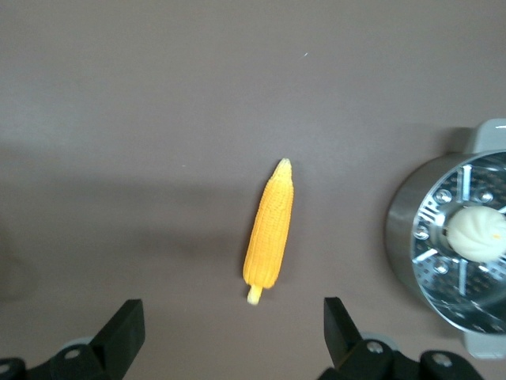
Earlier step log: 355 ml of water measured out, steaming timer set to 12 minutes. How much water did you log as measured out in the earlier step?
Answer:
I logged 355 ml of water as measured out.
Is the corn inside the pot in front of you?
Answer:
No, the corn is lying outside the pot on the flat surface.
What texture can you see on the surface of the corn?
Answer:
It is covered with rows of small, bumpy kernels.
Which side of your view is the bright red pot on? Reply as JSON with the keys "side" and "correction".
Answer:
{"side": "right", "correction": "The pot is silver, not bright red."}
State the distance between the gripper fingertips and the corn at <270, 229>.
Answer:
23.6 centimetres.
